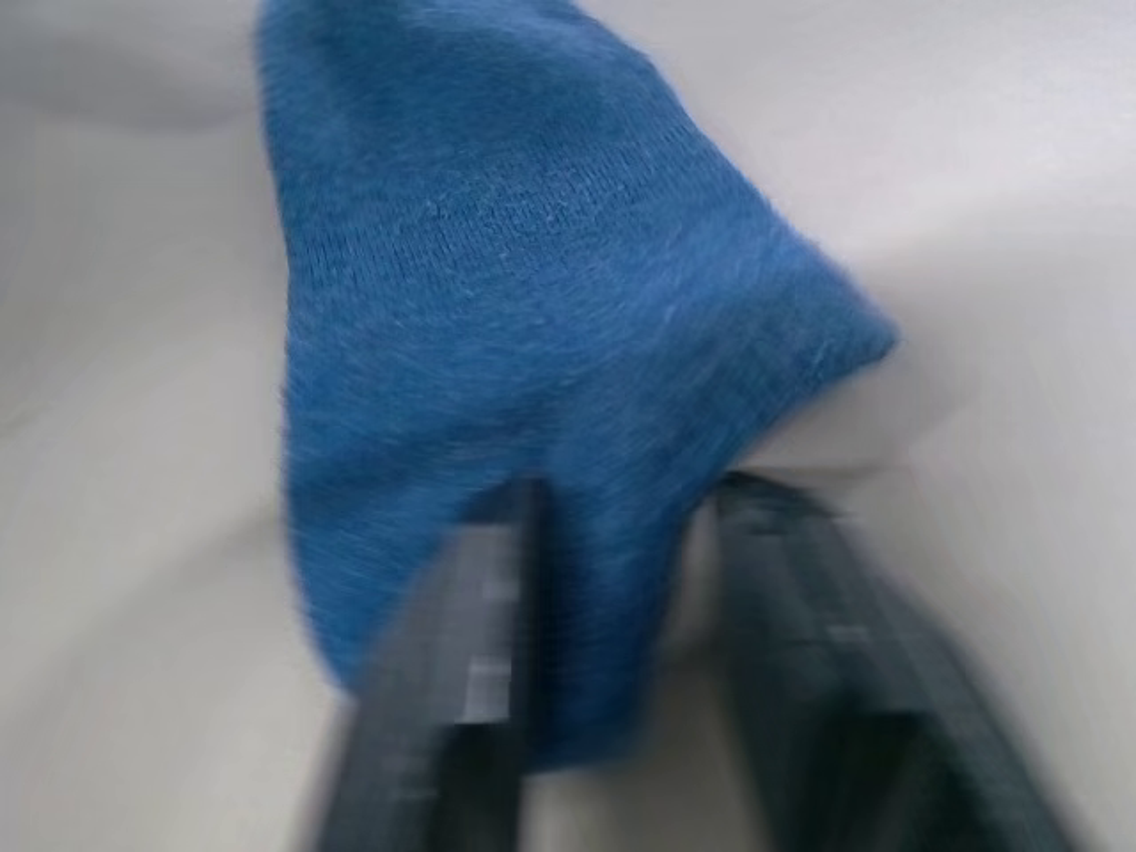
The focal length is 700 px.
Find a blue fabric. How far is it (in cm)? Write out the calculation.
Pixel: (531, 267)
Opposite edges: (287, 391), (887, 350)
Size in pixels = √((887 − 287)² + (391 − 350)²) = 601 px
Real size ≈ 9.1 cm
Depth = focal length × real size / size in pixels = 700 × 9.1 / 601 = 10.6 cm
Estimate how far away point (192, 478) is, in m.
0.111
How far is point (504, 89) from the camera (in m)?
0.124
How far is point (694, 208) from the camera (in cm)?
11.1
